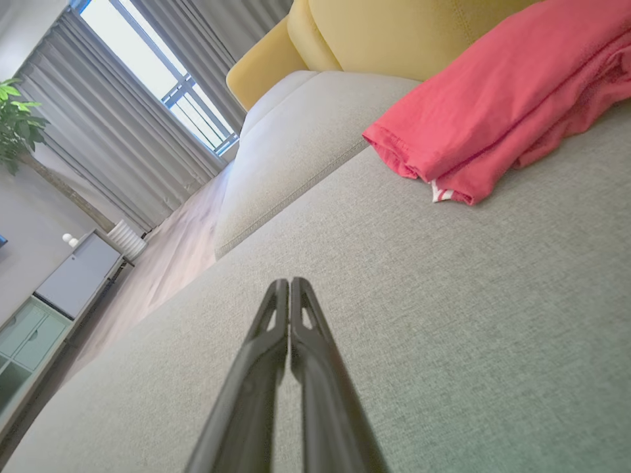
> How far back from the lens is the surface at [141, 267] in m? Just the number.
2.69
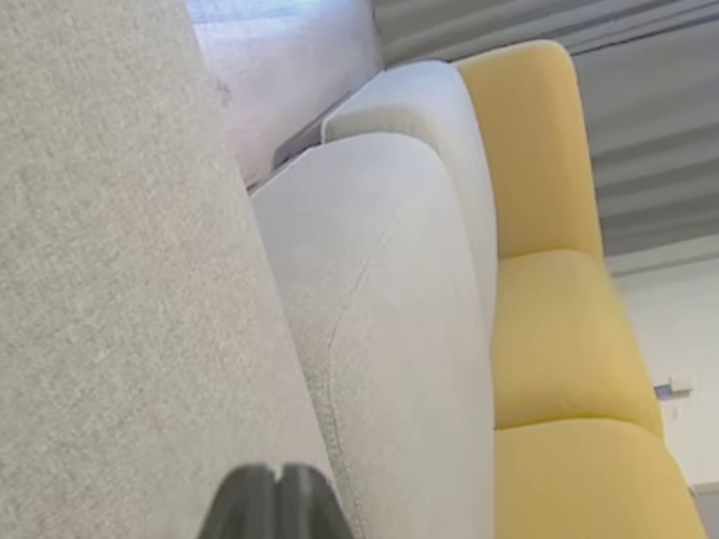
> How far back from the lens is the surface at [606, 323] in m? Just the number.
2.19
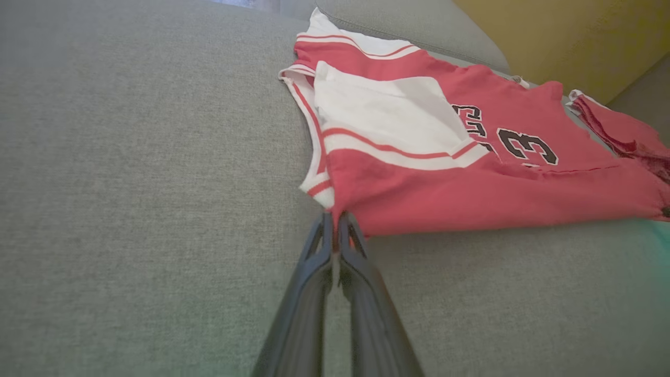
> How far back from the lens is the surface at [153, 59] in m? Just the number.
0.19
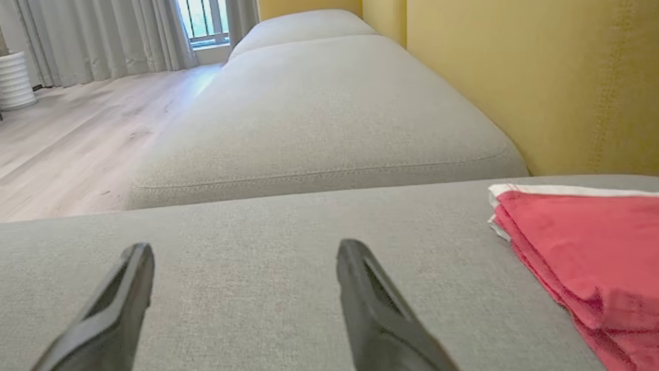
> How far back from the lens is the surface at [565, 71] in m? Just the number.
0.58
